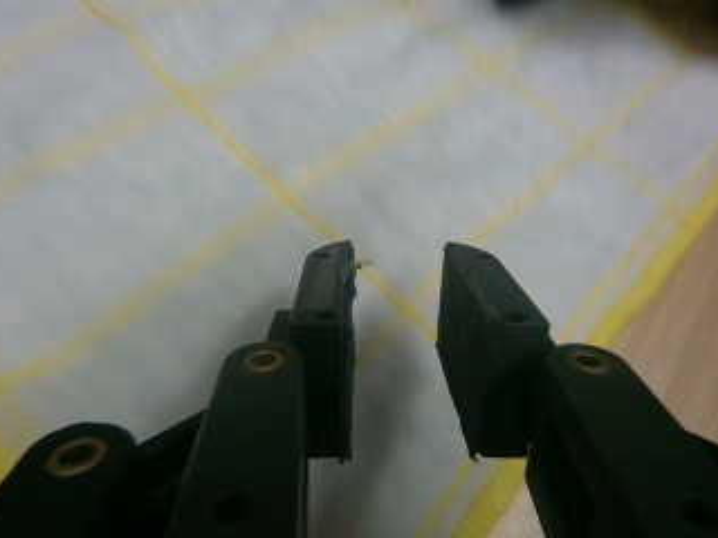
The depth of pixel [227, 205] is 5.5 in.
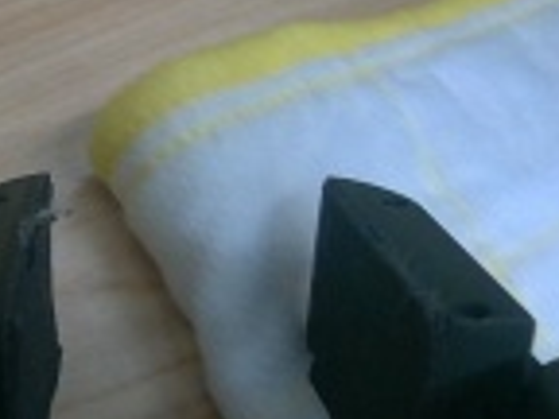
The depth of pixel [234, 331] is 3.8 in.
